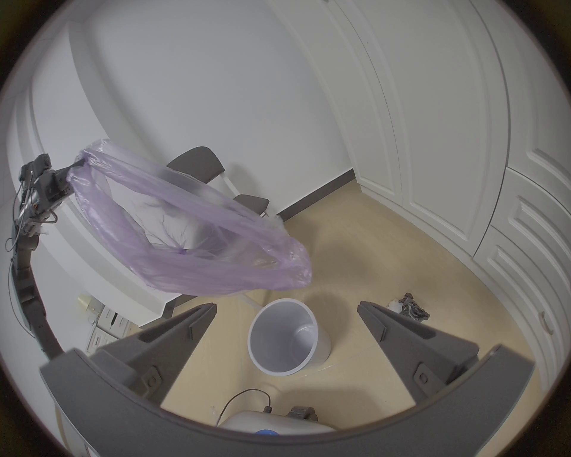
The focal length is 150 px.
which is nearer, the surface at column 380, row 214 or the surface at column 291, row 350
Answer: That's the surface at column 291, row 350.
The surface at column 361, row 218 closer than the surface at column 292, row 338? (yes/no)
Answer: no
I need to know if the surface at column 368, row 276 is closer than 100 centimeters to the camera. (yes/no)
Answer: yes
